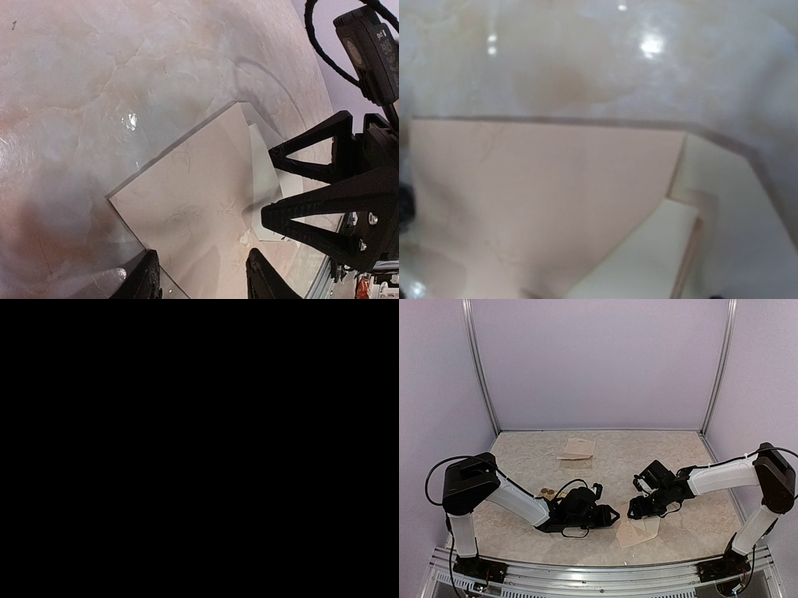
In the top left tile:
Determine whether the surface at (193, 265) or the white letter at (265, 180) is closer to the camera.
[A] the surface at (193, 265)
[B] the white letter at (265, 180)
A
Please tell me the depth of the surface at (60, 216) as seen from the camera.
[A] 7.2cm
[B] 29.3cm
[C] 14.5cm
A
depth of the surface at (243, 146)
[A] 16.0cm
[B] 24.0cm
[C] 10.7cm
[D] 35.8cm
A
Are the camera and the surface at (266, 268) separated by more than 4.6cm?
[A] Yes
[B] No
A
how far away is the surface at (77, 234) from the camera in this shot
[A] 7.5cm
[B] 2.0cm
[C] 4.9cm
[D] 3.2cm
A
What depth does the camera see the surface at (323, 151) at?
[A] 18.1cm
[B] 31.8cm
B
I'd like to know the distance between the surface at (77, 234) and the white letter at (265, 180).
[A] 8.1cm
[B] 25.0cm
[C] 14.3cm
C
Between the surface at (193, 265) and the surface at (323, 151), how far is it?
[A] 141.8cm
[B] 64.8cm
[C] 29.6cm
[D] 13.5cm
C
